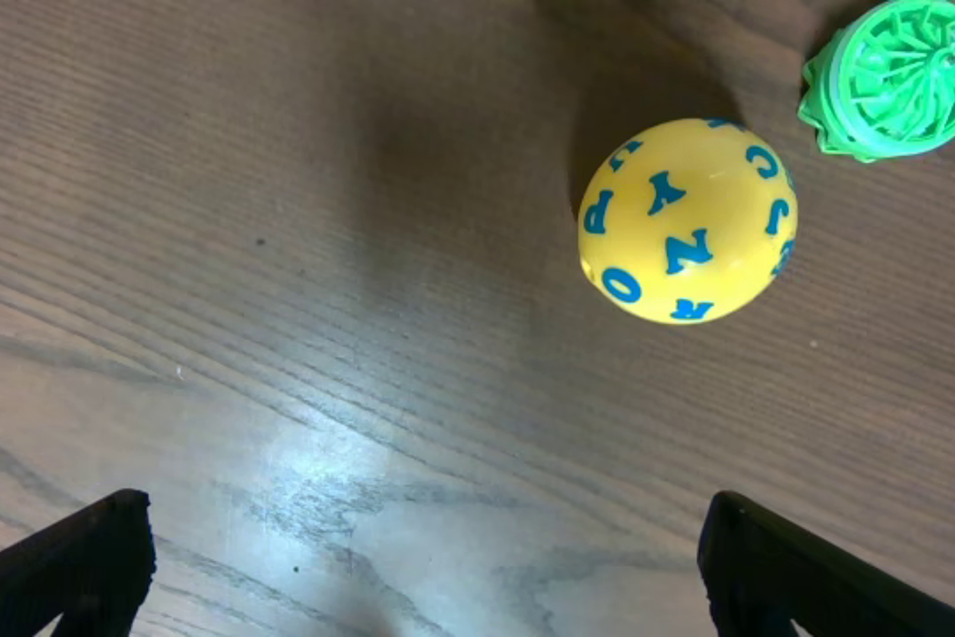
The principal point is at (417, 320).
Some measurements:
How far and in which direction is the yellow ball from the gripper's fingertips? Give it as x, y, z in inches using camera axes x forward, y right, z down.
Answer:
(2.6, 3.1, -2.6)
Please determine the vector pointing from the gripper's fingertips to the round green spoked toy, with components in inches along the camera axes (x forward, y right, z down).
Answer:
(3.9, 6.4, -4.3)
